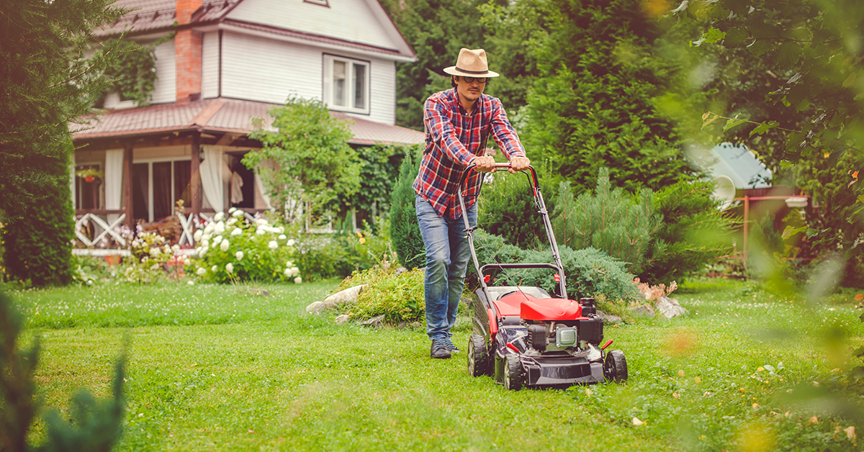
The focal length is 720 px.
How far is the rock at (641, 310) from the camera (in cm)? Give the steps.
Edges: (627, 309), (654, 311)
Actual span ≈ 25.4 cm
Apparent span = sqrt((654 - 627)^2 + (311 - 309)^2) = 27 px
Distance = focal length * actual span / apparent span = 720 * 25.4 / 27 = 677.3 cm
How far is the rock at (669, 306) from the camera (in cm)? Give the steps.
Edges: (658, 309), (687, 309)
Actual span ≈ 28.1 cm
Apparent span = 687 - 658 = 29 px
Distance = focal length * actual span / apparent span = 720 * 28.1 / 29 = 697.7 cm
